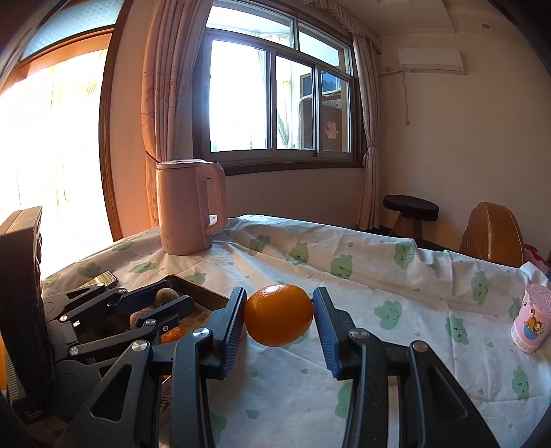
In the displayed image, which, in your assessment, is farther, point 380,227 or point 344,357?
point 380,227

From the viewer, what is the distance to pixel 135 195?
2.995 ft

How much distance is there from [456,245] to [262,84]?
245.1 cm

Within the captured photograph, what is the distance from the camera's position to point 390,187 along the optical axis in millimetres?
2201

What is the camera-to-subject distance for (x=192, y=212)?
44.5cm

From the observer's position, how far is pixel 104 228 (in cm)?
87.2

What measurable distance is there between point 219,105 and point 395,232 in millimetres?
1914

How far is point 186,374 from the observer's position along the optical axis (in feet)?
0.176

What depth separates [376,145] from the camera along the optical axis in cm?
198.5

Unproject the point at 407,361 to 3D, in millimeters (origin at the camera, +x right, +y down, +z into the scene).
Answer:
(50, 47, 59)

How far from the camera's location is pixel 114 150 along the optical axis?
76.7 centimetres

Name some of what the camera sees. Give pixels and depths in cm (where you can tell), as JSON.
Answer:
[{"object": "pink printed cup", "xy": [530, 318]}, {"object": "orange", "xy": [278, 315], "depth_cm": 10.0}]

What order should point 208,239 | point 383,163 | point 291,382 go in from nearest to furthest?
point 291,382
point 208,239
point 383,163

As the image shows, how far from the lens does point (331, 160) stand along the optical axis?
71.57 inches

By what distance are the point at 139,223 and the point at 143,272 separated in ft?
2.505

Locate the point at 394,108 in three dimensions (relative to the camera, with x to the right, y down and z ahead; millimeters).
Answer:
(1354, -1504, 1841)

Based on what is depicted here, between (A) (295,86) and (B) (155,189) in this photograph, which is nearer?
(B) (155,189)

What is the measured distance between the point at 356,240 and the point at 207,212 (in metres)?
0.337
